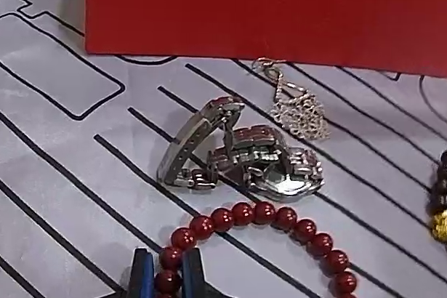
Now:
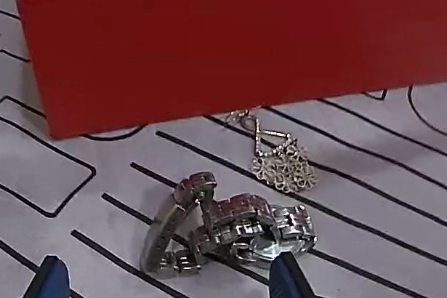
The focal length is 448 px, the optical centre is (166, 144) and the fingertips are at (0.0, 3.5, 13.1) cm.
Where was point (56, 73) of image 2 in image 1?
out of view
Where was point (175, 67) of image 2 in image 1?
[217, 5]
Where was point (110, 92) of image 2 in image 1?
[152, 17]
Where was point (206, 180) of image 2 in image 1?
[233, 101]
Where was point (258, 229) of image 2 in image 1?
[274, 157]
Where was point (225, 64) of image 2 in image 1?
[262, 12]
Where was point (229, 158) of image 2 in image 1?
[250, 99]
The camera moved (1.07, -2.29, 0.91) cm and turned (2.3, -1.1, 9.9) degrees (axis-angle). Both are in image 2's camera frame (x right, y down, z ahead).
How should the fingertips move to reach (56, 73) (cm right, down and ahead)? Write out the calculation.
In image 1: out of view, so can't triangulate
Estimated depth ≈ 15.6 cm
Right of the camera = (x - centre x) * depth / focal length = (56 - 166) * 15.6 / 448 = -3.8 cm
Down from the camera = (y - centre y) * depth / focal length = (73 - 144) * 15.6 / 448 = -2.5 cm
Offset = (right, down, depth) - fingertips = (-3.8, -2.5, 15.6) - (0.0, 3.5, 13.1) = (-3.8, -6.0, 2.5) cm
If I closed now, would that point be between the fingertips? no
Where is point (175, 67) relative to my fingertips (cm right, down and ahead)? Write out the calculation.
In image 1: (217, 5)
Lens distortion: too large to triangulate
Estimated depth ≈ 16.5 cm
Right of the camera = (x - centre x) * depth / focal length = (175 - 166) * 16.5 / 448 = 0.3 cm
Down from the camera = (y - centre y) * depth / focal length = (67 - 144) * 16.5 / 448 = -2.8 cm
Offset = (right, down, depth) - fingertips = (0.3, -2.8, 16.5) - (0.0, 3.5, 13.1) = (0.3, -6.3, 3.4) cm
If I closed now, would that point be between the fingertips? no
